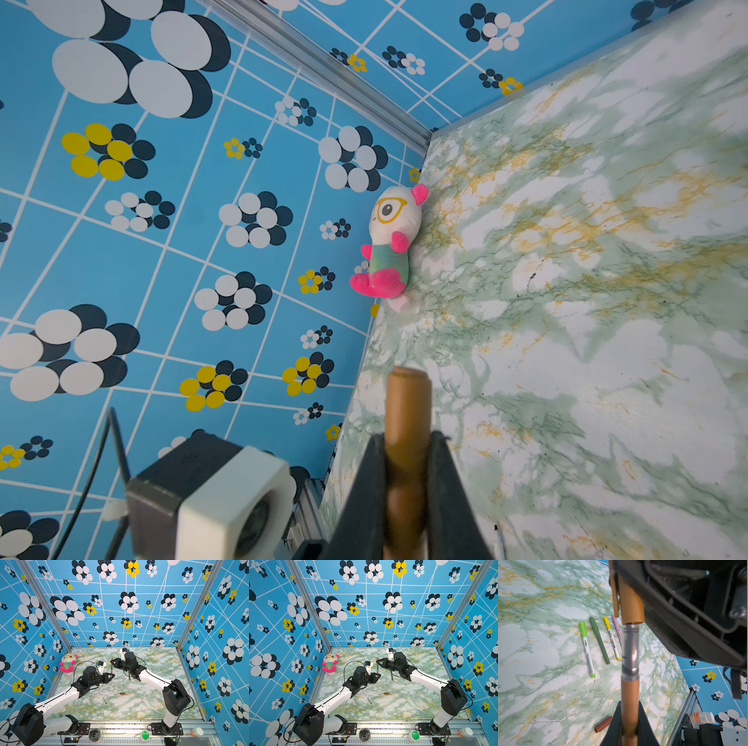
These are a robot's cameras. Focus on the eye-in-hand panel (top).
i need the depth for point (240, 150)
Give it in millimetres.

559 mm.

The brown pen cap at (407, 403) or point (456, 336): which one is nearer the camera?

The brown pen cap at (407, 403).

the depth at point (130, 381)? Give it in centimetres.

53.0 cm.

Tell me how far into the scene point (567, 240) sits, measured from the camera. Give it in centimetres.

30.6 cm.

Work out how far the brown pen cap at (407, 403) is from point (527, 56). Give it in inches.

20.2 in.

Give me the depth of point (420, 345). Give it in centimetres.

46.8 cm.

